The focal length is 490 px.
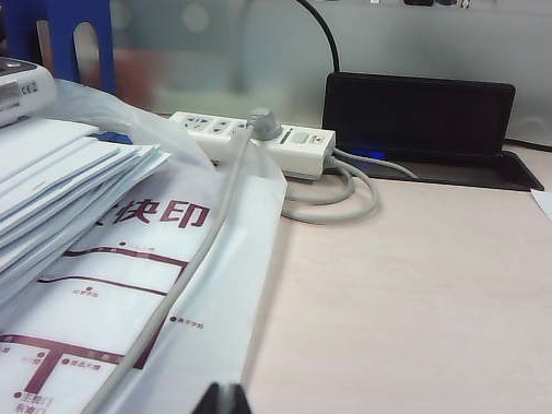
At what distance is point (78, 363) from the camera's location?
0.892ft

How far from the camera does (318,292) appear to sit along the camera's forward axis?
377mm

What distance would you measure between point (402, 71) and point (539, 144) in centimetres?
21.2

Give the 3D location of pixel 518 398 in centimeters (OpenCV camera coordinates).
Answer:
(14.4, 11.4, 30.1)

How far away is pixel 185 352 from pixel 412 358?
14.5 cm

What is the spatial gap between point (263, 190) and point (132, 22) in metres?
0.347

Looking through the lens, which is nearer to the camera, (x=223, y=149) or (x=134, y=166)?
(x=134, y=166)

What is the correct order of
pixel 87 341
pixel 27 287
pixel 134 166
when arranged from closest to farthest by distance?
pixel 87 341
pixel 27 287
pixel 134 166

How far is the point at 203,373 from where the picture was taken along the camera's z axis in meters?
0.287

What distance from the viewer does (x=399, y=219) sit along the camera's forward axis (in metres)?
0.480

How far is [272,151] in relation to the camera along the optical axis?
51.7cm

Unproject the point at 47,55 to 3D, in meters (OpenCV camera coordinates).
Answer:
(-0.244, -0.163, 0.529)

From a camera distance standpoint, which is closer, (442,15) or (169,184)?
(169,184)

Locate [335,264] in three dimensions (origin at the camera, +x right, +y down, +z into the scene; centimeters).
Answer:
(4.9, 4.8, 41.0)

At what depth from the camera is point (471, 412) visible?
0.290 m

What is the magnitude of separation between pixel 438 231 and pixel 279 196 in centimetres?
15.2

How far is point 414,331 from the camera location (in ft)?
1.134

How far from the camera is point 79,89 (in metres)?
0.522

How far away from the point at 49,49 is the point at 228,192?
274 mm

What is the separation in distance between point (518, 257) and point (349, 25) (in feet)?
1.143

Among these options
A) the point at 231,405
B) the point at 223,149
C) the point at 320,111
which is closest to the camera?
the point at 231,405

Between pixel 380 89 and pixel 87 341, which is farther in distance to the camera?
pixel 380 89

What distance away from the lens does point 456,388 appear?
12.01 inches
